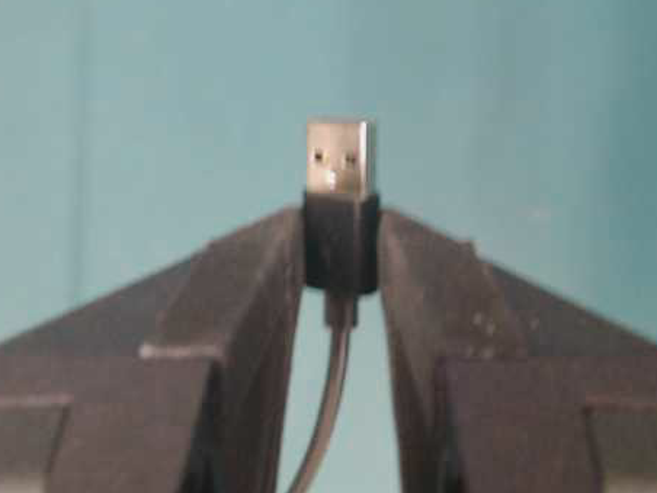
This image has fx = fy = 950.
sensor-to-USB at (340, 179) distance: 0.156 m
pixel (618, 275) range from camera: 0.311 m
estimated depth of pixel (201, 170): 0.274 m
